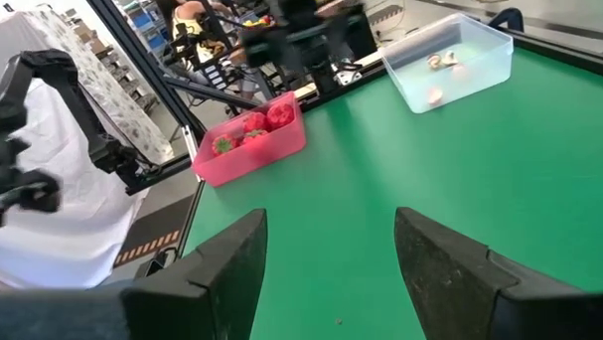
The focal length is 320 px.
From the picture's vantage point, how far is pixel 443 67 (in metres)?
0.702

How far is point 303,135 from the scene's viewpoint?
2.254ft

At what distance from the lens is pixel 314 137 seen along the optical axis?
28.13 inches

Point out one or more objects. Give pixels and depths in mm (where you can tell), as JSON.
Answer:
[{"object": "clear basket", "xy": [450, 60]}, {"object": "pink basket", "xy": [257, 150], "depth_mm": 684}]

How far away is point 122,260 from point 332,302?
2.565m

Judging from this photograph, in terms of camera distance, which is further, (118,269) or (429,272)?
(118,269)

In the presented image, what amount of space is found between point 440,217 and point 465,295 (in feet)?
1.205

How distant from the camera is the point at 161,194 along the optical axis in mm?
3126

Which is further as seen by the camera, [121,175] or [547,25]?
[547,25]

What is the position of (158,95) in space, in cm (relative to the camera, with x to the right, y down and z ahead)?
(-36.1, -18.7, 81.5)

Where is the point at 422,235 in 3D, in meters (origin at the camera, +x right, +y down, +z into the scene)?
(0.032, 0.017, 0.086)

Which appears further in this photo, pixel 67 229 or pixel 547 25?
pixel 547 25

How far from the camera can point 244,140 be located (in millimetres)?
702

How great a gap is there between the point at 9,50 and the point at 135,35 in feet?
8.663

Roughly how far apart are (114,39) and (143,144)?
2.955 meters

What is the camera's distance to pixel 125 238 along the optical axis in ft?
8.910

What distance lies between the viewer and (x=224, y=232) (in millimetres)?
86

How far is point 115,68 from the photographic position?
174.00 inches
